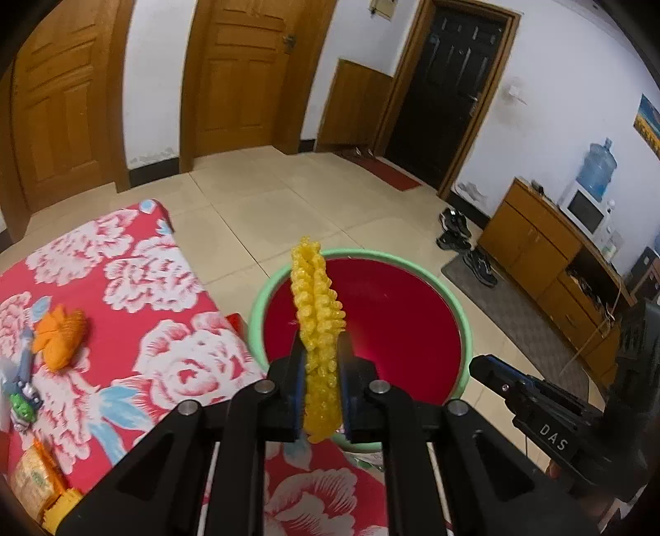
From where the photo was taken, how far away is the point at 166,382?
0.458 feet

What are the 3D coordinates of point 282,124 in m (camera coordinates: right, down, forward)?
(-0.383, -1.180, 1.820)

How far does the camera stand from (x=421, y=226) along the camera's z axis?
1593 mm

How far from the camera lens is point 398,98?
2.031 m

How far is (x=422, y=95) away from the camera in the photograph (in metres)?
1.922

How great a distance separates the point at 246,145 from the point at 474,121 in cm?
189.3

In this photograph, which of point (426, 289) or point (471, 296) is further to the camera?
point (471, 296)

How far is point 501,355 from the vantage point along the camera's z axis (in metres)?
0.938

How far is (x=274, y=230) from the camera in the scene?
1184 mm

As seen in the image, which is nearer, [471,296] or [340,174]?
[471,296]

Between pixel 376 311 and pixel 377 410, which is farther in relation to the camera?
pixel 376 311

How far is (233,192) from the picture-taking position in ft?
4.402

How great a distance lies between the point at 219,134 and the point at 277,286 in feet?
6.009

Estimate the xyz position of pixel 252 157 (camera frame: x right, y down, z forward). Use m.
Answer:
(-0.583, -0.837, 1.734)

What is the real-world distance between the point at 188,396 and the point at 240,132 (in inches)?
80.11

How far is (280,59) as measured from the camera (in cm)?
143.3

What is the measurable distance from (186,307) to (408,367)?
333 mm

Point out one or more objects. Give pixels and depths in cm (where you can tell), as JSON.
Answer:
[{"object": "red floral cloth", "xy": [136, 314], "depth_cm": 16.8}, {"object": "yellow foam net sleeve", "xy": [318, 330]}]
